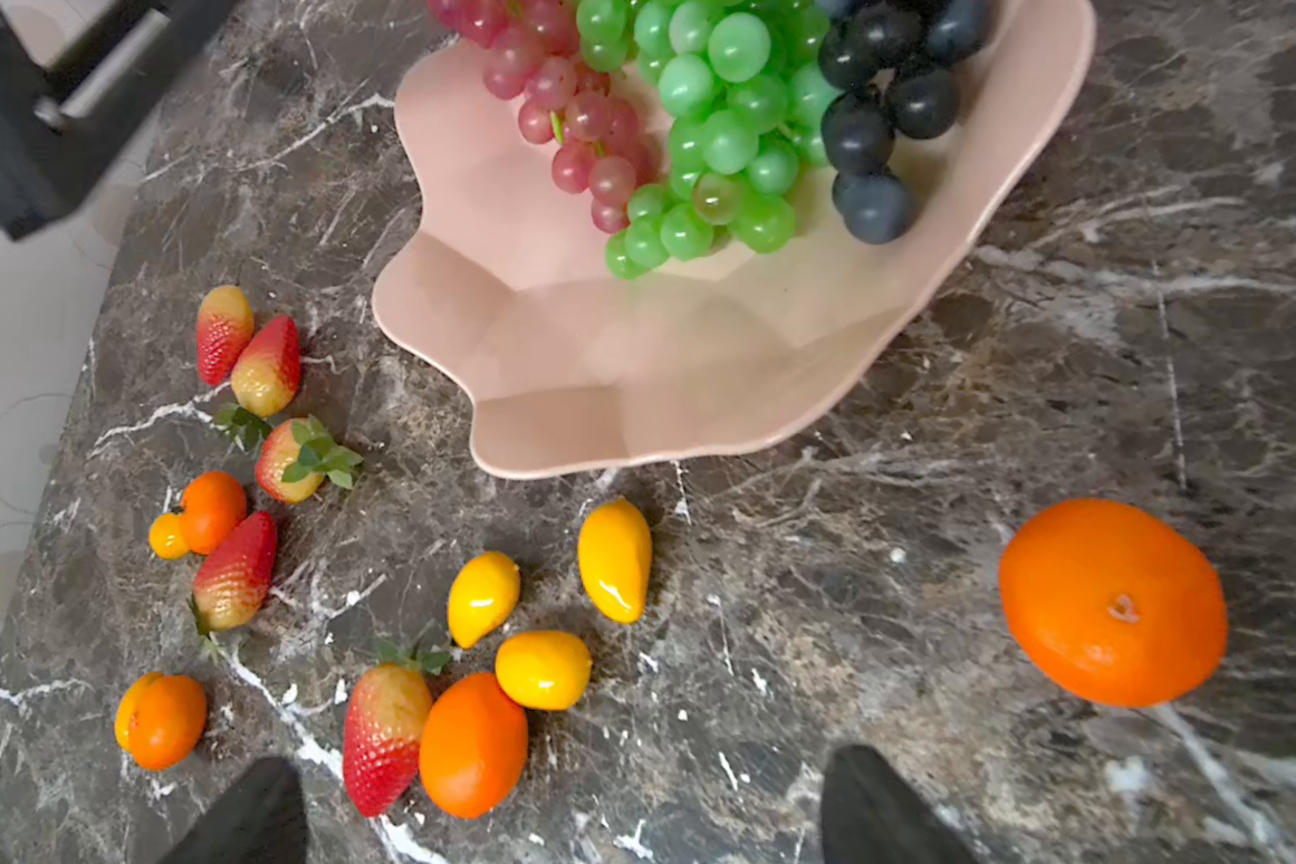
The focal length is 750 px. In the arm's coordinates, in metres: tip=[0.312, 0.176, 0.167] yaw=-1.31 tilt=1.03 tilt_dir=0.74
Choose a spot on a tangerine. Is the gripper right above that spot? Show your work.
Tangerine: at (1111, 601)
Going straight down, the gripper lands at: (899, 740)
Gap right in the picture ≈ 0.058 m
Gap up in the picture ≈ 0.028 m
Picture right, in the arm's axes = (cos(yaw), sin(yaw)) = (cos(-1.31), sin(-1.31)) = (0.258, -0.966)
Picture up, in the arm's axes = (-sin(yaw), cos(yaw)) = (0.966, 0.258)
Move = gap right × picture right + gap up × picture up = 0.058 × (0.258, -0.966) + 0.028 × (0.966, 0.258) = (0.042, -0.049) m
Goal = tip + move = (0.312, 0.176) + (0.042, -0.049) = (0.354, 0.127) m
Length of the move = √(0.042² + (-0.049)²) = 0.065 m
Lined up (within 0.02 m)? 0.065 ≥ 0.02, so no
